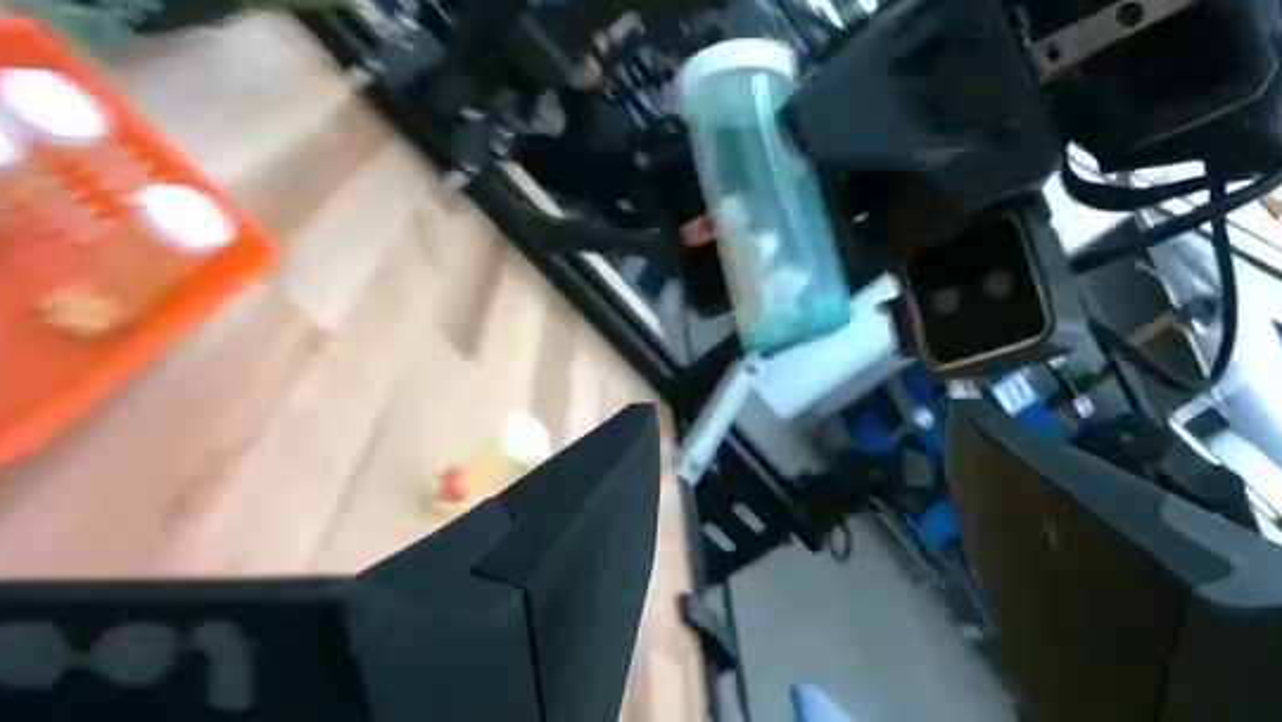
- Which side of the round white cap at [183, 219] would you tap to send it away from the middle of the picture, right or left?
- right
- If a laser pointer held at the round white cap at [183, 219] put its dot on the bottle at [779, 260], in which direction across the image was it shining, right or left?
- right
